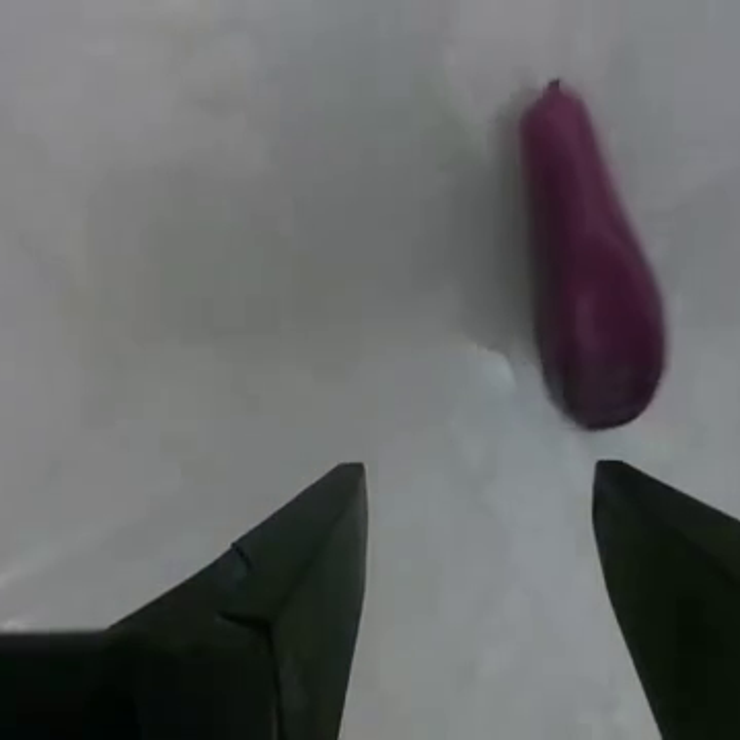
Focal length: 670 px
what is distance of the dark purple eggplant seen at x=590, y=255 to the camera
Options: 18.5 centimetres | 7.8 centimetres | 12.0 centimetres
12.0 centimetres
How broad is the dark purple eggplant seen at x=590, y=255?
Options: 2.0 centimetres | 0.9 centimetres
2.0 centimetres
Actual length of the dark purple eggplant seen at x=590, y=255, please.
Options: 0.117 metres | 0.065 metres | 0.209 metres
0.065 metres
